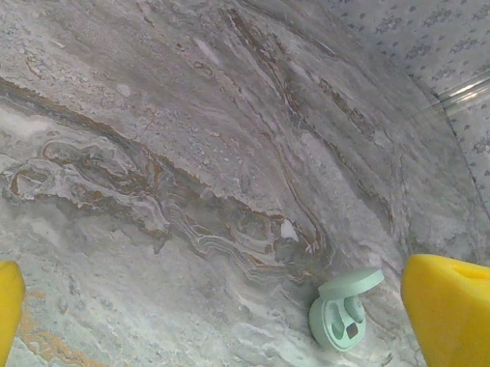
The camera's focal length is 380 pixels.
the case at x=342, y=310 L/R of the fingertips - right
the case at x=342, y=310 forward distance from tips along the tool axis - 0.140 meters
